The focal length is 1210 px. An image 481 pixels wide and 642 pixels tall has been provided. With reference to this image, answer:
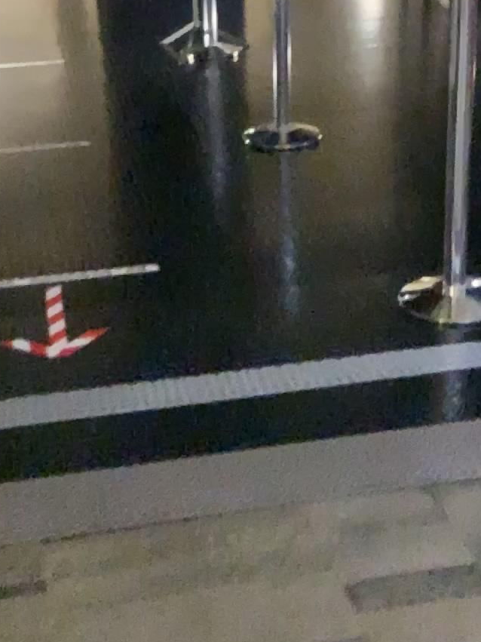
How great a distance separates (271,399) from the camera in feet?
10.8

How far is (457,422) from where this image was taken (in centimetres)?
320

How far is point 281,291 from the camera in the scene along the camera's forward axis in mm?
3909

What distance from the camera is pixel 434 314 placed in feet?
12.2

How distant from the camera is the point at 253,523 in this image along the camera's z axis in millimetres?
2790

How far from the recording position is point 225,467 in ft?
9.93

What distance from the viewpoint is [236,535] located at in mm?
2749

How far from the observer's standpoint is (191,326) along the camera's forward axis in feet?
12.2
